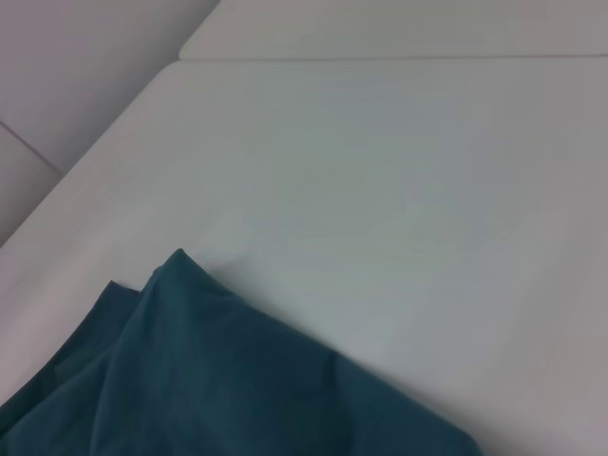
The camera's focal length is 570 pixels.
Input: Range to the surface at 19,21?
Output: approximately 66.7 centimetres
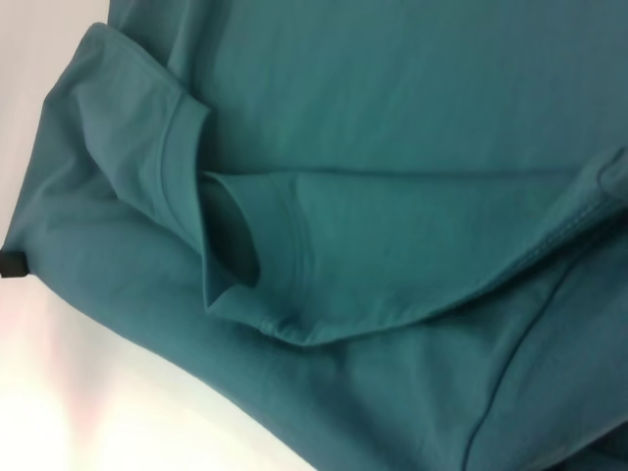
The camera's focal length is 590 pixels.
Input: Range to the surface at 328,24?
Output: approximately 31.4 centimetres
